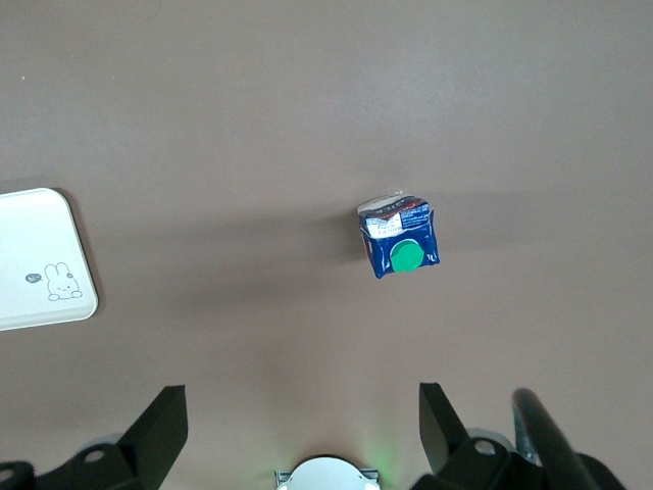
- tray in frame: Yes
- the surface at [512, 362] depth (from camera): 64.2 cm
